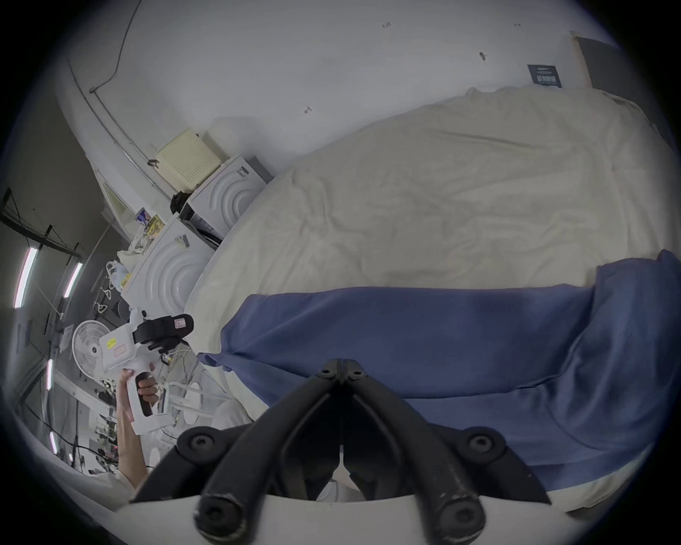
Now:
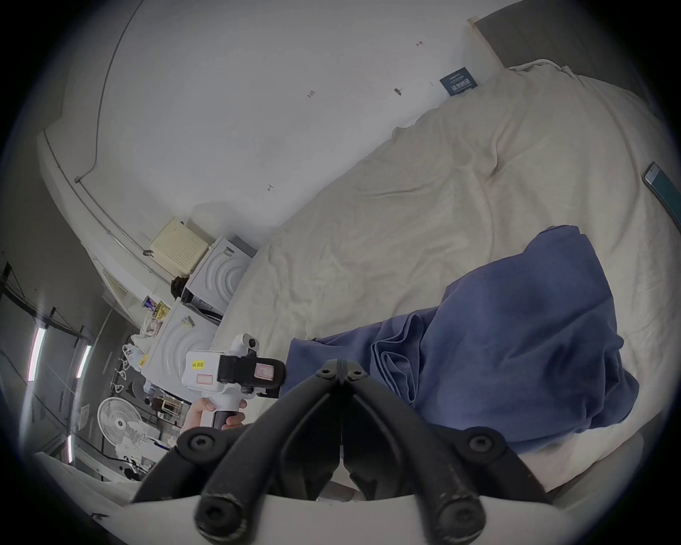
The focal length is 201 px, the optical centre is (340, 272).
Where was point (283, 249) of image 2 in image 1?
[314, 174]
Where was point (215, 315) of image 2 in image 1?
[213, 238]
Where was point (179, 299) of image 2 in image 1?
[177, 215]
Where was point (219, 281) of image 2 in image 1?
[226, 202]
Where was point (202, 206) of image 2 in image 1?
[224, 119]
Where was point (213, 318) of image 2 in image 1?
[211, 241]
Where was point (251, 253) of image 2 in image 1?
[267, 179]
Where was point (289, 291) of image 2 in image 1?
[327, 218]
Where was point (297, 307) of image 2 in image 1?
[341, 238]
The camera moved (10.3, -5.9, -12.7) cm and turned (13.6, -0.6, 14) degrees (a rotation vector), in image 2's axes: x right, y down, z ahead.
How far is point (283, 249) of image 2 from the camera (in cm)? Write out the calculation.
Same point in image 1: (314, 174)
Lens distortion: too large to triangulate
Depth by eye ≈ 86.7 cm
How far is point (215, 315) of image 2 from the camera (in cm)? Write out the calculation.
Same point in image 1: (213, 238)
Lens distortion: too large to triangulate
Depth by eye ≈ 125.1 cm
